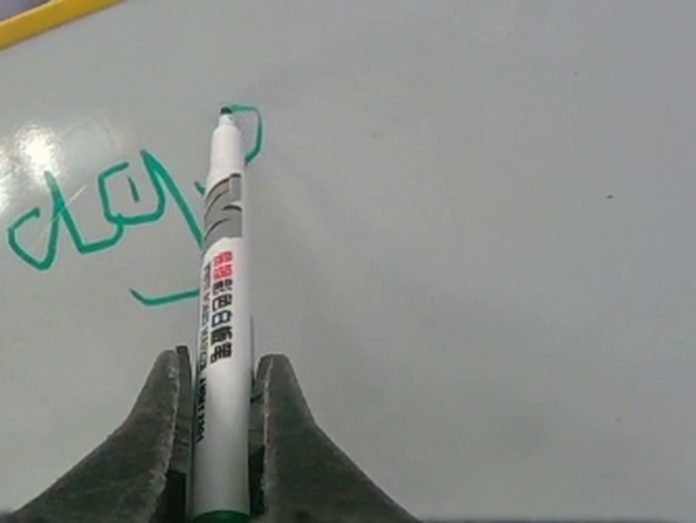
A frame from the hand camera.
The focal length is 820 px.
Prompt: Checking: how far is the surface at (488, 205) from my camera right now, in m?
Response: 0.24 m

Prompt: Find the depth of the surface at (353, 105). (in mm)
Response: 219 mm

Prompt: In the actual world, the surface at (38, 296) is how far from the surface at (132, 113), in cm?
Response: 6 cm

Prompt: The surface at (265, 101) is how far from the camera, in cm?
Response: 22 cm

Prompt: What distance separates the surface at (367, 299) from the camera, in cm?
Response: 25 cm

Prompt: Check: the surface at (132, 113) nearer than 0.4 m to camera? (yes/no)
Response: yes

